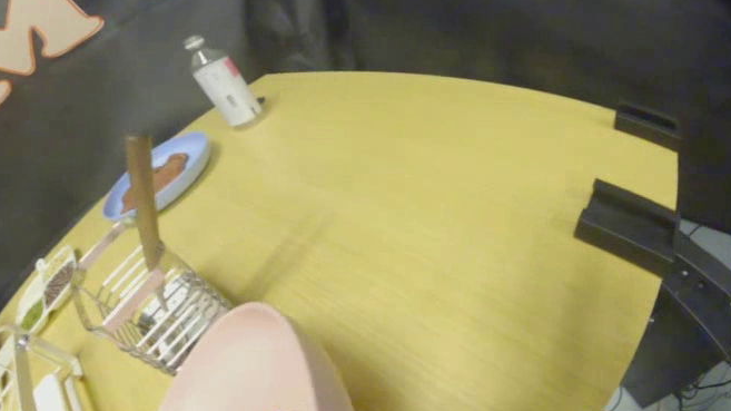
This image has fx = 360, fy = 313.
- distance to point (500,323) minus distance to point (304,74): -19.5 inches
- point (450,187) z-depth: 12.9 inches
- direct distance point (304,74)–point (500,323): 26.4 inches
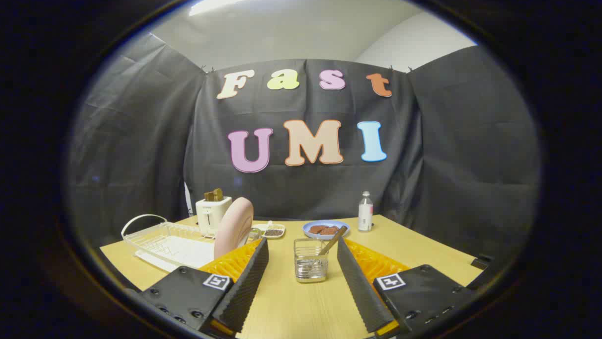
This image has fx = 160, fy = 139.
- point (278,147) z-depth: 40.1 inches
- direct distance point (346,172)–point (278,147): 19.0 inches
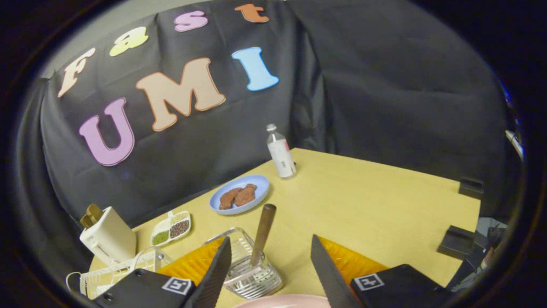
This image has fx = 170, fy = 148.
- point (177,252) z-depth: 12.9 inches
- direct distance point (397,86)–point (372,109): 9.0 inches
